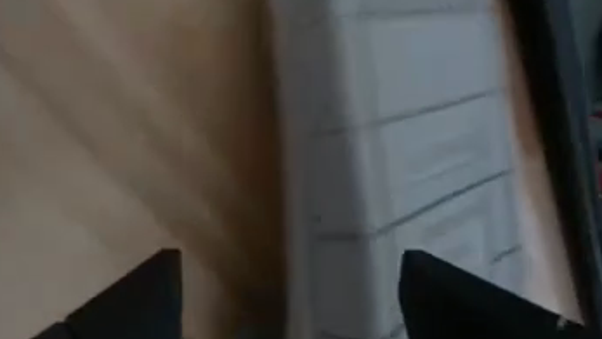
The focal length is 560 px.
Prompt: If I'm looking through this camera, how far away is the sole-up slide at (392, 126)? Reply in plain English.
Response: The z-distance from the camera to the sole-up slide at (392, 126) is 5.9 inches.

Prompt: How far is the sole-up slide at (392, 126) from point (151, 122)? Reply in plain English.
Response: A string stretched from the sole-up slide at (392, 126) to point (151, 122) would measure 2.5 inches.

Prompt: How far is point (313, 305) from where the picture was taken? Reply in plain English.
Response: The estimated depth of point (313, 305) from the camera is 5.8 inches.

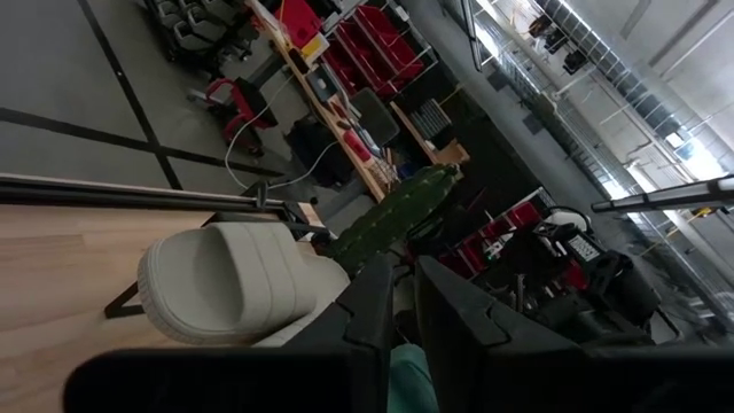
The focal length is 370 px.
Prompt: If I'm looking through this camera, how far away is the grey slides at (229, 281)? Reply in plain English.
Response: The z-distance from the camera to the grey slides at (229, 281) is 11.1 inches.

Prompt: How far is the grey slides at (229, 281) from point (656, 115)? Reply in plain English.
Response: A string stretched from the grey slides at (229, 281) to point (656, 115) would measure 155.6 inches.

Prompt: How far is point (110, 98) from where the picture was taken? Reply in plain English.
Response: The estimated depth of point (110, 98) from the camera is 80.2 inches.

